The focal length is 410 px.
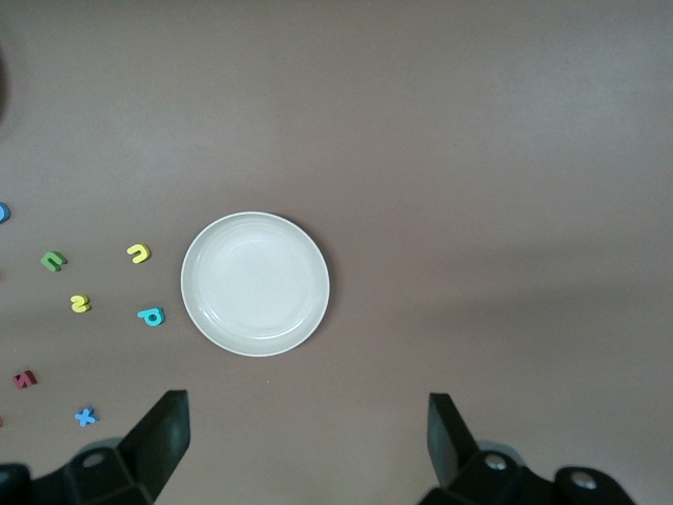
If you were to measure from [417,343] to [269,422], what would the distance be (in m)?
0.250

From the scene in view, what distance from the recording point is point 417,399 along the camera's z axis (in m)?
0.592

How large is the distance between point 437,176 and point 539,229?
0.515 ft

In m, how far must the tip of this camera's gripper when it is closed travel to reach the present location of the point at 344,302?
0.404

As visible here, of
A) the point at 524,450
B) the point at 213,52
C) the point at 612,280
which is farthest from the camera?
the point at 524,450

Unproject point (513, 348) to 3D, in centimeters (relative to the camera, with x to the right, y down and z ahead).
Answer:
(24.8, 13.4, 57.5)

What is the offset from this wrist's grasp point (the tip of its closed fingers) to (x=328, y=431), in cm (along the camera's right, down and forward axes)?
(-0.5, 20.5, 44.1)

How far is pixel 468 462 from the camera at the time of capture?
109mm

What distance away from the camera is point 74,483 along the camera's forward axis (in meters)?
0.098

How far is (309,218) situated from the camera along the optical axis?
547 mm

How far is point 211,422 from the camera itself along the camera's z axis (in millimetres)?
606

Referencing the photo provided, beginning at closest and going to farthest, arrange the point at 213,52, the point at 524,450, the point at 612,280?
the point at 213,52 → the point at 612,280 → the point at 524,450

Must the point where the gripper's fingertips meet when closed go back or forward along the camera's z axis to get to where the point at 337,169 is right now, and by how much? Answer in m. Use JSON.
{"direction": "forward", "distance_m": 0.372}

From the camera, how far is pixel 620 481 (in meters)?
0.607

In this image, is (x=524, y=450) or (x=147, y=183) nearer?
(x=147, y=183)

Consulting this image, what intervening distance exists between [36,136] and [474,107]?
1.892 feet

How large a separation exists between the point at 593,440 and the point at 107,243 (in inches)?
29.77

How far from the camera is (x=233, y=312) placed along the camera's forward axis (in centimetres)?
56.9

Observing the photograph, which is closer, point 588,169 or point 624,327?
point 588,169

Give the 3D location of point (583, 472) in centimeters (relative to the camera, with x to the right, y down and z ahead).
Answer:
(5.9, 5.3, 9.7)

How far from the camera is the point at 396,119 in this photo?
523mm

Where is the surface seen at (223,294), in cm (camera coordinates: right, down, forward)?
(-16.0, 5.5, 56.4)

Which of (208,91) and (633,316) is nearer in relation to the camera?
(208,91)

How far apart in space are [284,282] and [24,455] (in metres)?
0.493

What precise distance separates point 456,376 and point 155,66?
584 millimetres

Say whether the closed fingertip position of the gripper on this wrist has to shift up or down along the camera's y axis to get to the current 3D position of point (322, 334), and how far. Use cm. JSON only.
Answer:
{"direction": "down", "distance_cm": 5.3}

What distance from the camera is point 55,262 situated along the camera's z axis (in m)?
0.556
